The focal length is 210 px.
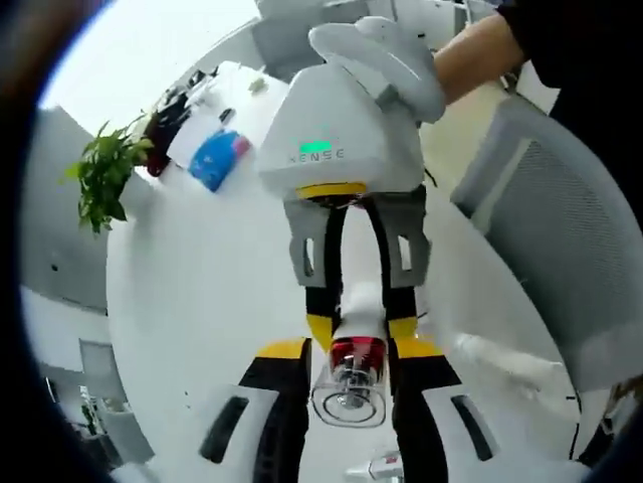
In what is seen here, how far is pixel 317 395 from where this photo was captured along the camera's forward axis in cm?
8.6

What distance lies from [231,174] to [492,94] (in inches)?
87.49

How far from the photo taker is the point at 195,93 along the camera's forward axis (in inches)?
19.80

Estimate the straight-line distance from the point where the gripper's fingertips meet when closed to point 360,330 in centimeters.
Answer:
1.8

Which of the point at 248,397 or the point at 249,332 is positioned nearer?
the point at 248,397

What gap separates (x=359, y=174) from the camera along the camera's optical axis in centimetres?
6.5

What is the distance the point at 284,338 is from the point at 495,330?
275mm

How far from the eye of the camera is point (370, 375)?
95mm

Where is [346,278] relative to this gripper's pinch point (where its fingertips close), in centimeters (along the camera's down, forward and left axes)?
(-1.2, 14.0, -0.7)

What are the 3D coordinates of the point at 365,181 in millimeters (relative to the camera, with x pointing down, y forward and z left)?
(-22, 68, -7)

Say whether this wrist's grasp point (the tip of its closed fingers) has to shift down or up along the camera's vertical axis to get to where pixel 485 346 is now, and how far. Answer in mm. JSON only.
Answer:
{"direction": "down", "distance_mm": 72}

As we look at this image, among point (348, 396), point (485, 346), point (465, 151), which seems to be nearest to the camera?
point (348, 396)

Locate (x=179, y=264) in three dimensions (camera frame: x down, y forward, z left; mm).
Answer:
(35, 349, 343)

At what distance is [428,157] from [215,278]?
1.295m

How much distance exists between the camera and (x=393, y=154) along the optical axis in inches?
2.39

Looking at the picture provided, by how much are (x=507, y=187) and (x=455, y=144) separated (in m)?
1.258

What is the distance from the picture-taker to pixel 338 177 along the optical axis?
0.215ft

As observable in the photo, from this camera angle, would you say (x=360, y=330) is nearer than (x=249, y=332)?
Yes

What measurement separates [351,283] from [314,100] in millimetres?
225

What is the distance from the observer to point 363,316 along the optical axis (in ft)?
0.501

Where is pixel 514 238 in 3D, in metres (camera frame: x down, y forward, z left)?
(-0.011, 0.219, -0.233)

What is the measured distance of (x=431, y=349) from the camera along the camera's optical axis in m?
0.086

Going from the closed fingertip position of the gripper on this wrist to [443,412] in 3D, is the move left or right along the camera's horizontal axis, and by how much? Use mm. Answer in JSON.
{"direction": "right", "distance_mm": 32}

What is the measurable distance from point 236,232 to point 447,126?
4.993 ft

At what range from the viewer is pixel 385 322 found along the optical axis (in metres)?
0.147

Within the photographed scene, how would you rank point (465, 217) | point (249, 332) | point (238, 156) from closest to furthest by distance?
point (465, 217), point (249, 332), point (238, 156)

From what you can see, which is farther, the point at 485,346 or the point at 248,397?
the point at 485,346
